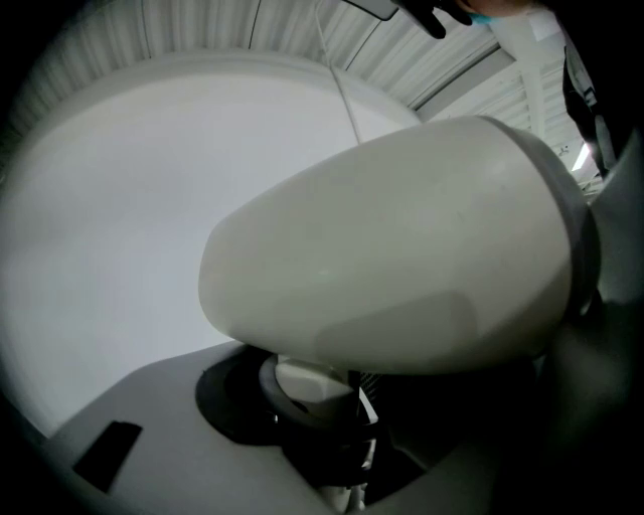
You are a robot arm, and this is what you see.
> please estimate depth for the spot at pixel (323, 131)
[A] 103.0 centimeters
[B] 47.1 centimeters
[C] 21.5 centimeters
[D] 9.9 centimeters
[B]
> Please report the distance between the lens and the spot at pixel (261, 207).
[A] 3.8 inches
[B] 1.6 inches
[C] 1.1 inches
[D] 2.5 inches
[D]
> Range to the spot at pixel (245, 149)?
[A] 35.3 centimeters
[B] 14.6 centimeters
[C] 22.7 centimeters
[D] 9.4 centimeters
[A]
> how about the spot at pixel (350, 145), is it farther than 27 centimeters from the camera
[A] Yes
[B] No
[A]
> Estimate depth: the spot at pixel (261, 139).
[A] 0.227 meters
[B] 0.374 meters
[B]
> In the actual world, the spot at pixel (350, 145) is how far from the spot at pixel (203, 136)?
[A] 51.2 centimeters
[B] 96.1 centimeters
[A]
